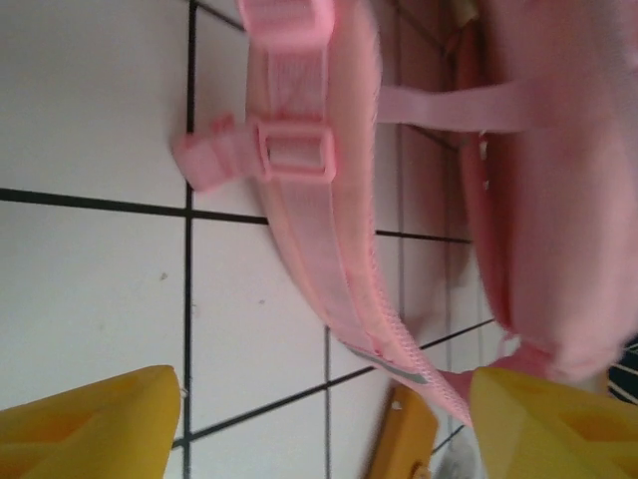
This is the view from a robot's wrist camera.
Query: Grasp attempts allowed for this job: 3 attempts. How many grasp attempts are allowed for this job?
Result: This job allows 3 attempts.
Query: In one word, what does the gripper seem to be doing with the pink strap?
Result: Grasping
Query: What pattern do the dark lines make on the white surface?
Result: The dark lines form a grid, like the grout between square tiles.
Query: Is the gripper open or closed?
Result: The gripper is open, with a wide gap between its two yellow fingers.
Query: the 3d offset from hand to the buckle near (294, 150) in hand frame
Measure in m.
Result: Left by 0.01m, up by 0.04m and forward by 0.08m.
